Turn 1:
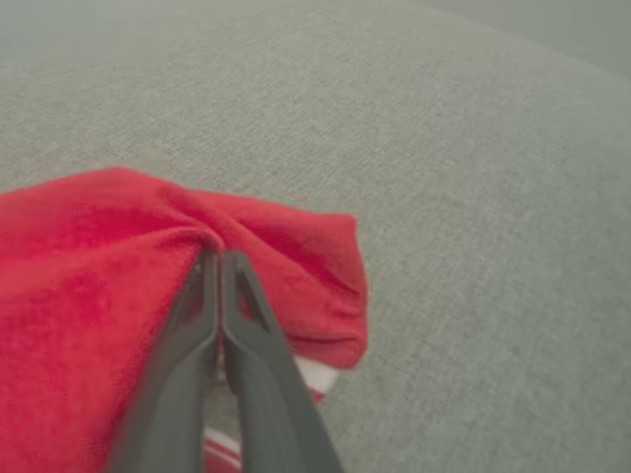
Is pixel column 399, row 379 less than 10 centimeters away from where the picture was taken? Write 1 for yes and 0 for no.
0

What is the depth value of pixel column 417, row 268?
17.9 centimeters or so.

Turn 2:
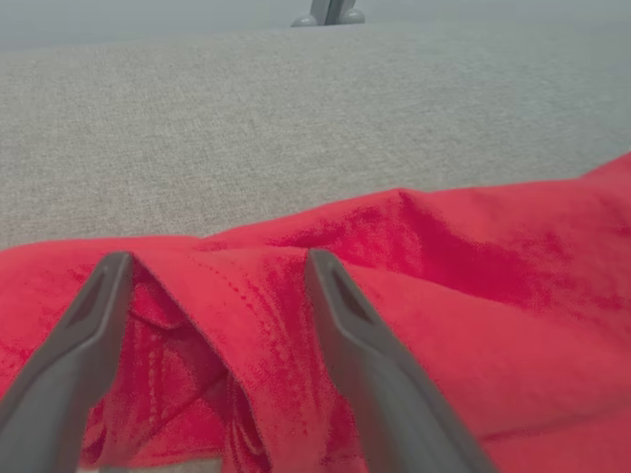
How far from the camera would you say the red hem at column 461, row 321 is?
11.7 centimeters.

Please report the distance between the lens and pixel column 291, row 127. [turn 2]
I'd say 21.3 centimeters.

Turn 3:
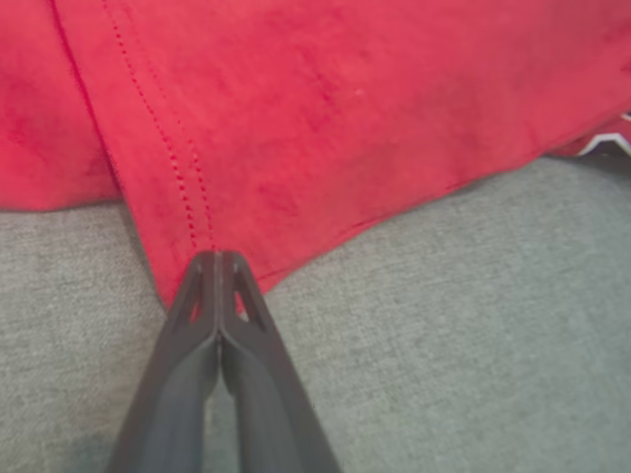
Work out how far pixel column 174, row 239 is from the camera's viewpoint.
Roughly 9.8 centimeters from the viewpoint.

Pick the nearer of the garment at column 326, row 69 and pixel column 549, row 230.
Closer: the garment at column 326, row 69

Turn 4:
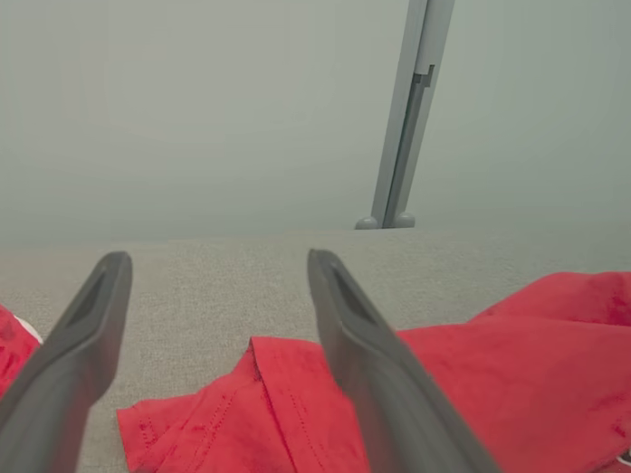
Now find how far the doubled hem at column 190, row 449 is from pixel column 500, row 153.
They're about 79.0 centimeters apart.

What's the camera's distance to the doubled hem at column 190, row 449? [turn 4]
Around 22.6 centimeters.

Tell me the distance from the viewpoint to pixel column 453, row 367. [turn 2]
Depth: 10.9 centimeters.

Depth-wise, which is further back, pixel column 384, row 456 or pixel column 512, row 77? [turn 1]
Pixel column 512, row 77 is more distant.

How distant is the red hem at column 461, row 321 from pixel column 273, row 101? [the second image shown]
roughly 15.2 centimeters

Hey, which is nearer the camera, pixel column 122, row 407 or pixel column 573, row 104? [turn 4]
Pretty sure it's pixel column 122, row 407.

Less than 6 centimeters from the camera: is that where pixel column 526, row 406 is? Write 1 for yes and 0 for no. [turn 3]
0

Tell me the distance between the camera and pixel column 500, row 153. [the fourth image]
Roughly 86.3 centimeters from the viewpoint.

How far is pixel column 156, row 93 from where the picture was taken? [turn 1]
22.7 centimeters or so.

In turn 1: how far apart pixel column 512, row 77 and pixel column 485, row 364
My estimate is 26.7 centimeters.

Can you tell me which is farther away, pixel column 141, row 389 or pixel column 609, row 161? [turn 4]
Pixel column 609, row 161 is further away.

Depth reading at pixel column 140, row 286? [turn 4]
Maybe 37.3 centimeters.

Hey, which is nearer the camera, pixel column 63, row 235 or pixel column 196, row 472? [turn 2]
Pretty sure it's pixel column 196, row 472.

